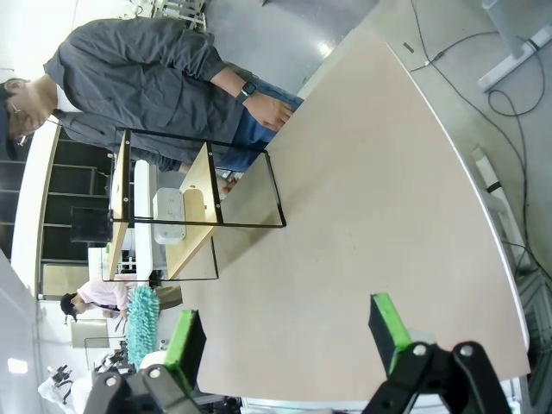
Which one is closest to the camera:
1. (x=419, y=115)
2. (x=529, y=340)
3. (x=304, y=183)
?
(x=529, y=340)

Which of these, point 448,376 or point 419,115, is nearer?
point 448,376

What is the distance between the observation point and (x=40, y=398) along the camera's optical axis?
3.462 m

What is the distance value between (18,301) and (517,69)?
581.2 cm

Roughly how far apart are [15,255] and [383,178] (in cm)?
637.1

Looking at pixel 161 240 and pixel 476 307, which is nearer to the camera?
pixel 476 307

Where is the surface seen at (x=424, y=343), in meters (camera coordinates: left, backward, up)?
(-0.051, -0.091, -0.045)

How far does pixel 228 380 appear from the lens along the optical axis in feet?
2.882

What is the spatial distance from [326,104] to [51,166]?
6.826 metres

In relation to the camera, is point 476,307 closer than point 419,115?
Yes

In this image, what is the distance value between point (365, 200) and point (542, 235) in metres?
0.879

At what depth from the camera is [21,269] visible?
4242mm

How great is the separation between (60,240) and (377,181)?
6.321 m

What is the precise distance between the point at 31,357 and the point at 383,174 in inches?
230.81

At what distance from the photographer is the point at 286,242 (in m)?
0.665

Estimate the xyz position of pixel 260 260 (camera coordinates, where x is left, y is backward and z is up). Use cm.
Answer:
(4.0, -75.1, -11.4)

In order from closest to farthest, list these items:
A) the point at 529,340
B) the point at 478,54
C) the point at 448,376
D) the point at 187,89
the point at 448,376, the point at 529,340, the point at 187,89, the point at 478,54

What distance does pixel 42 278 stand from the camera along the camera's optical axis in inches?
179.06

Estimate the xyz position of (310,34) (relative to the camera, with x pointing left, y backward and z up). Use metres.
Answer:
(-0.244, -1.939, 1.269)

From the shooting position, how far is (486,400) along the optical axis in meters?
0.062

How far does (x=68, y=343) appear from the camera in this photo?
14.466 ft

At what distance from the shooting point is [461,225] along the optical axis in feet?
1.151

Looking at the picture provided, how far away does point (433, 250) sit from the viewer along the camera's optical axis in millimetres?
383
